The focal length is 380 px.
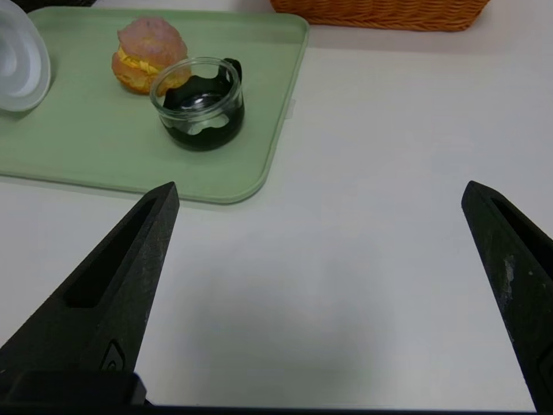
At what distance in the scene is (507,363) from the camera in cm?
22.2

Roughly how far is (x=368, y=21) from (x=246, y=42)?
142mm

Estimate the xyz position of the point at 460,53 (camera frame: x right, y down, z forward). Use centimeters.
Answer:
(19.4, -16.2, 38.7)

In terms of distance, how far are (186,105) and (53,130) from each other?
5.66 inches

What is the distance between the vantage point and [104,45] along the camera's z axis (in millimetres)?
457

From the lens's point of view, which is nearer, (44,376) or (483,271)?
(44,376)

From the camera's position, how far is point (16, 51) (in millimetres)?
388

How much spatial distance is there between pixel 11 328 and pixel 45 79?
275 millimetres

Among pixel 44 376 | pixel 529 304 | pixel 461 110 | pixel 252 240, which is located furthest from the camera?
pixel 461 110

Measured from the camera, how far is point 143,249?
0.092 metres

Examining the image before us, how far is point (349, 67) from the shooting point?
39.1 centimetres

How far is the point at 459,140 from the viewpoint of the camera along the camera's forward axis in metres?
0.322

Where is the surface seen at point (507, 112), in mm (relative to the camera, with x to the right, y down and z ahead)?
(212, -87, 335)

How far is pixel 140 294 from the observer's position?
0.089 meters

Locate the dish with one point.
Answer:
(200, 106)

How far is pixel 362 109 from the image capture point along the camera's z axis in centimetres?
35.4

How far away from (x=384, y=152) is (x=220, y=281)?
0.577 ft

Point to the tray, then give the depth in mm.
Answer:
(88, 144), 364 mm

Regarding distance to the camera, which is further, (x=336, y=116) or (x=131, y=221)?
(x=336, y=116)
